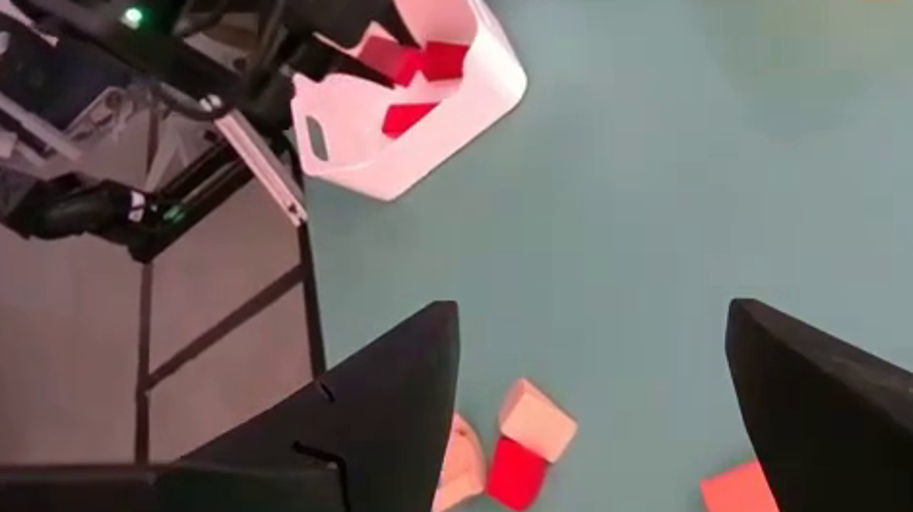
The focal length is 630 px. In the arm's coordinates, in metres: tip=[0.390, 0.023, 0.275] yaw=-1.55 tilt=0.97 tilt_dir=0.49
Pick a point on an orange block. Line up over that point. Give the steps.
Orange block: at (739, 501)
Spot straight below the gripper: (871, 471)
Error right in the image ≈ -0.064 m
Error up in the image ≈ -0.013 m
Image right, in the arm's axes = (cos(yaw), sin(yaw)) = (cos(-1.55), sin(-1.55)) = (0.021, -1.000)
Image up, in the arm's axes = (-sin(yaw), cos(yaw)) = (1.000, 0.021)
Move = error right × image right + error up × image up = -0.064 × (0.021, -1.000) + (-0.013) × (1.000, 0.021) = (-0.014, 0.064) m
New position = tip + move = (0.390, 0.023) + (-0.014, 0.064) = (0.376, 0.087) m
Length of the move = √((-0.014)² + 0.064²) = 0.066 m
Already lined up (within 0.02 m)? 0.066 ≥ 0.02, so no
